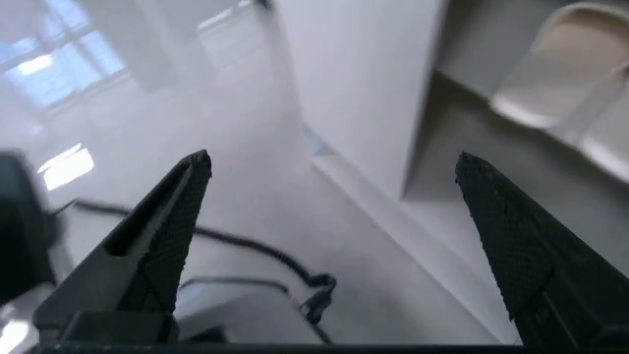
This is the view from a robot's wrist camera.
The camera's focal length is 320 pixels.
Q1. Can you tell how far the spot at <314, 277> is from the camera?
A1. 22.9 inches.

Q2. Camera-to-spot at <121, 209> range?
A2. 28.7 inches.

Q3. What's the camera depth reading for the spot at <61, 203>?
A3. 30.1 inches.

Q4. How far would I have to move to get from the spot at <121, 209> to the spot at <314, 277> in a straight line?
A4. 18.7 inches.

